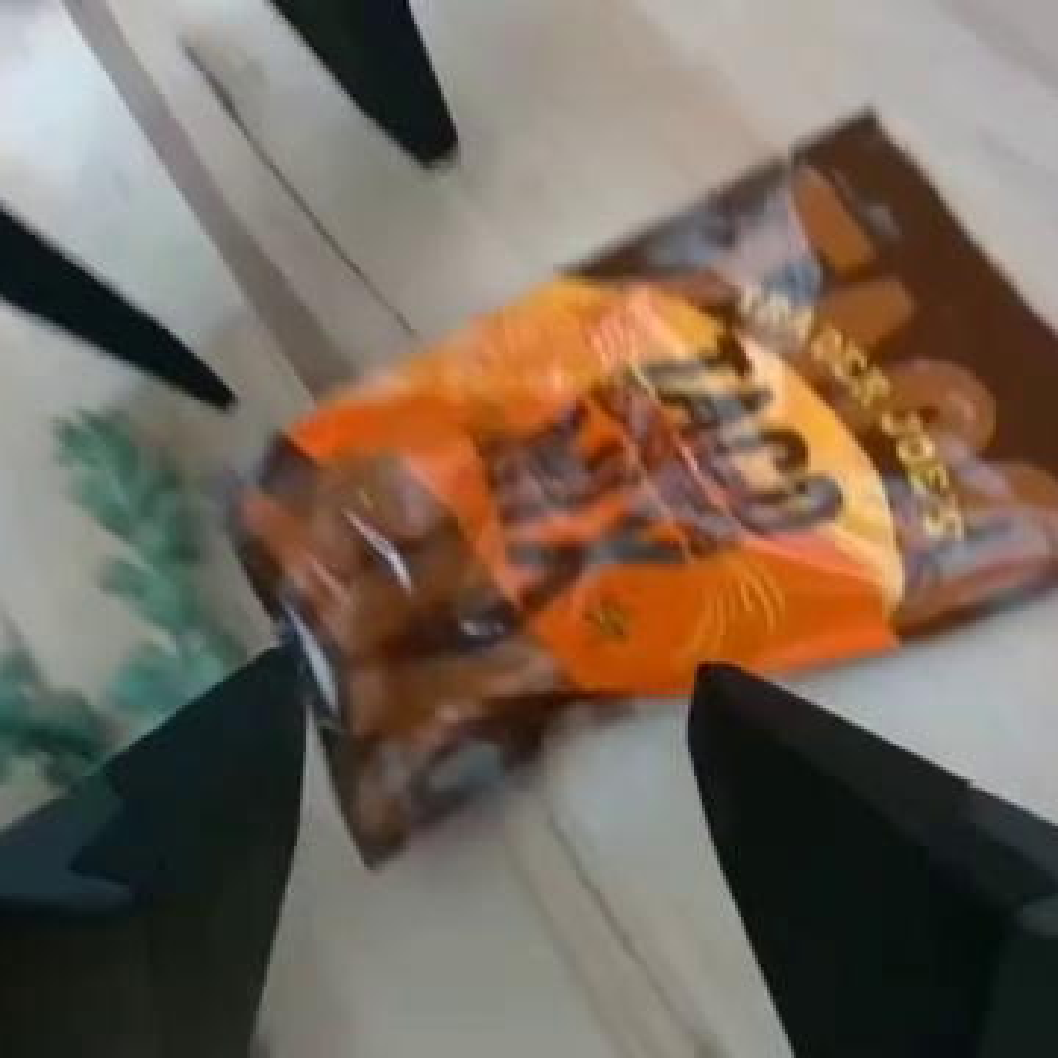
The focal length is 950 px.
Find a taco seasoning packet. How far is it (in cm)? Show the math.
Pixel: (759, 454)
Edge pixels: (286, 636), (1036, 318)
Span in pixels = √((1036 − 286)² + (636 − 318)²) = 815 px
Actual span ≈ 11.9 cm
Depth = focal length × actual span ÷ span in pixels = 950 × 11.9 ÷ 815 = 13.9 cm
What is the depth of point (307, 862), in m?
0.148
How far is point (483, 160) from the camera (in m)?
0.172
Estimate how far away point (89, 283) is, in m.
0.137
